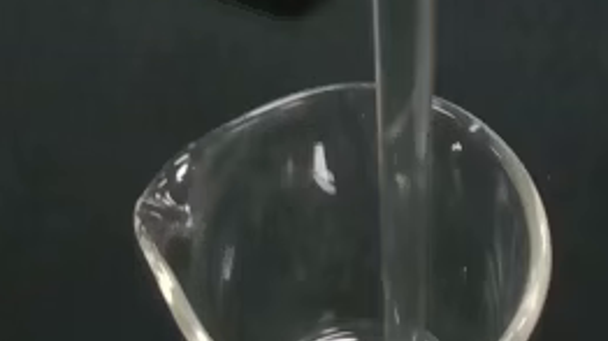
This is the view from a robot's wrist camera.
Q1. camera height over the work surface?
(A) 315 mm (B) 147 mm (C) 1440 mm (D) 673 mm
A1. A

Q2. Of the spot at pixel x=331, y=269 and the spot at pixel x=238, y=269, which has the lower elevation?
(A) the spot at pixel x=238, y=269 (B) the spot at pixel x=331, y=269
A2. B

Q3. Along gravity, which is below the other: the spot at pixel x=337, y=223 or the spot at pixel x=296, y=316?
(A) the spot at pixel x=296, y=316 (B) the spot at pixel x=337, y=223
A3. A

